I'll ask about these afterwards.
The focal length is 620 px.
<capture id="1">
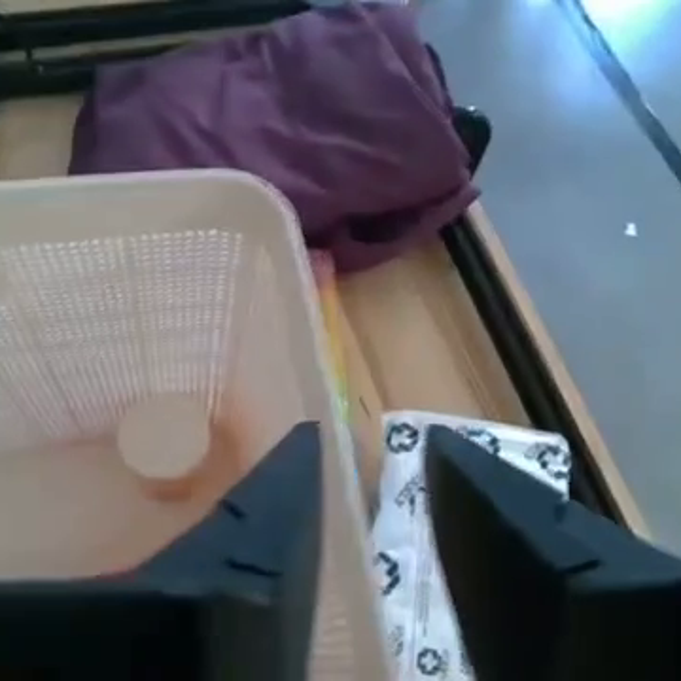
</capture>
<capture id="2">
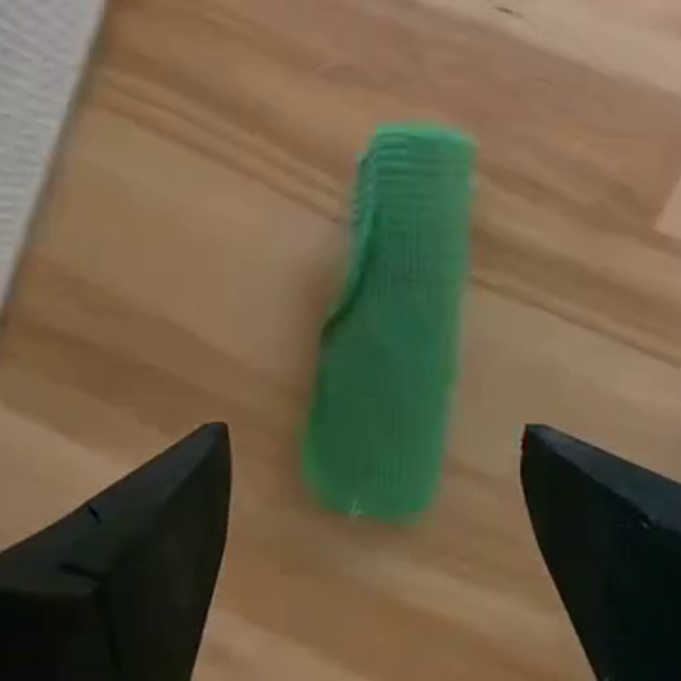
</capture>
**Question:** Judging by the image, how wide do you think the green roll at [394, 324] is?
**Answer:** Close to 1.3 in.

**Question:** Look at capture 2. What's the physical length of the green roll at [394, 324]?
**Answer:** It's about 4.0 in long.

